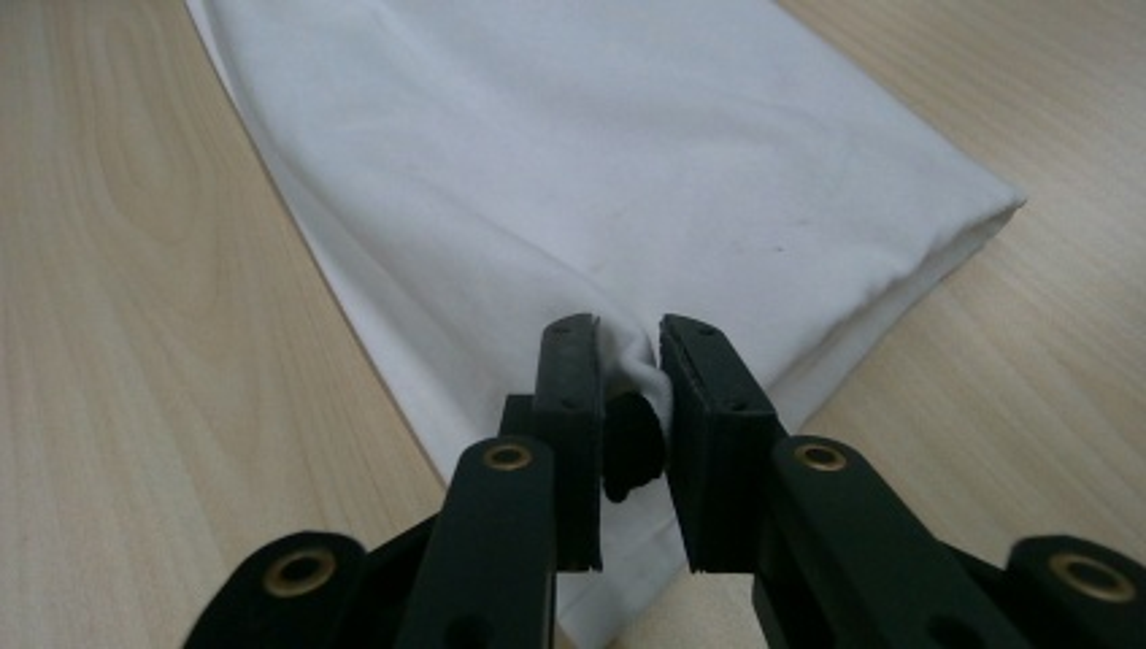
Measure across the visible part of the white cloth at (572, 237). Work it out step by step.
Real span ≈ 20.1 cm
Edges: (306, 237), (985, 237)
Span in the image = 985 - 306 = 679 px
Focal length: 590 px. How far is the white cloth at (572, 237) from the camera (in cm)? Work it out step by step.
Distance = focal length · real span / span in the image = 590 · 20.1 / 679 = 17.5 cm
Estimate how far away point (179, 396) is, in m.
0.147
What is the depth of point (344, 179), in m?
0.167
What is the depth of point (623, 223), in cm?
16.8
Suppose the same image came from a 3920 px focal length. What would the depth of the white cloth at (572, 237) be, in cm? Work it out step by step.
Distance = focal length · real span / span in the image = 3920 · 20.1 / 679 = 116.0 cm
